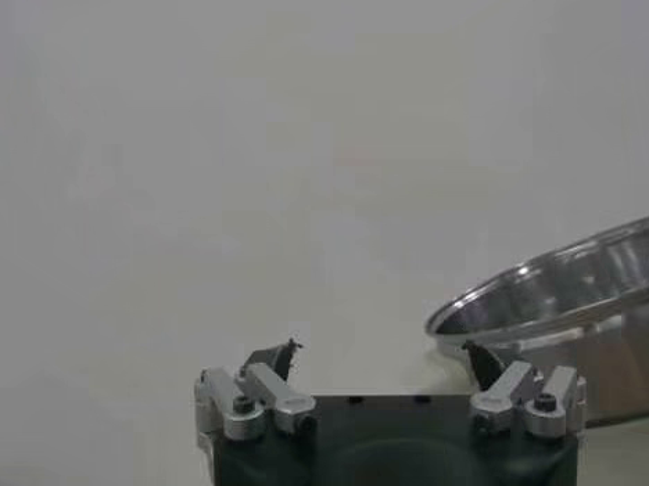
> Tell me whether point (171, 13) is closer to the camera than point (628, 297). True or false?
false
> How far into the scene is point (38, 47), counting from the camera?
Point (38, 47) sits about 63.7 centimetres away.
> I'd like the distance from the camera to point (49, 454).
Depth: 65.2 centimetres.
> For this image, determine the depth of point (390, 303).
It's roughly 67.7 centimetres from the lens.
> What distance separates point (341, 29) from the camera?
Around 68.1 centimetres.
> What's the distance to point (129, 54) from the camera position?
65.0 centimetres or so.
